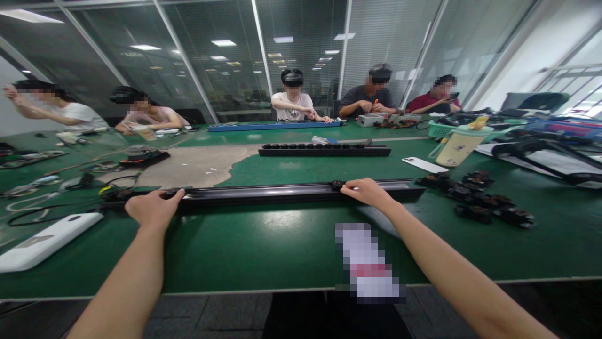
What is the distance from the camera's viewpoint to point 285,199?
1.405ft

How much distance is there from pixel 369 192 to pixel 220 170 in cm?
58.2

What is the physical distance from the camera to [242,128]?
121.0 cm

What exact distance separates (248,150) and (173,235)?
2.026 ft

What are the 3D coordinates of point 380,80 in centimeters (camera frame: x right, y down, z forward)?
(66.6, -107.0, 126.2)

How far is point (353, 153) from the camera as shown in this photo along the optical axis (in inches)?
28.09

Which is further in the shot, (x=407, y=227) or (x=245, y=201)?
(x=245, y=201)

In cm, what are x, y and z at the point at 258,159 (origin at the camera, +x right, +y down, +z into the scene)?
(-21.7, -9.6, 71.1)

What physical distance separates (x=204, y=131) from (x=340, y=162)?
1.309 metres

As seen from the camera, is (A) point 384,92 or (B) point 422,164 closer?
(B) point 422,164

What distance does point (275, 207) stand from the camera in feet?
1.362

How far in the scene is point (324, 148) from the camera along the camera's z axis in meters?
0.712

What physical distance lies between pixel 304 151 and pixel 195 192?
0.485 m

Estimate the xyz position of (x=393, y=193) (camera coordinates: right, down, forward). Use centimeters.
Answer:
(30.2, 8.5, 49.0)

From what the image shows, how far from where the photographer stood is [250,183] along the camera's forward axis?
0.522 m

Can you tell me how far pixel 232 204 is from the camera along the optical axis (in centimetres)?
43.4

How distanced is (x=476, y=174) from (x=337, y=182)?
1.537 feet

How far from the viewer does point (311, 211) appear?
38.8cm

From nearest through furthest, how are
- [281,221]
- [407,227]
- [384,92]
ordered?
[407,227]
[281,221]
[384,92]

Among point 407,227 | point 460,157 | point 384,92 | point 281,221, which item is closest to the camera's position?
point 407,227

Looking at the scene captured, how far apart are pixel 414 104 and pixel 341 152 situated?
6.519 feet

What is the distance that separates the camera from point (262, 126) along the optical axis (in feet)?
3.921

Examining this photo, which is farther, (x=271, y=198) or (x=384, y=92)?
(x=384, y=92)
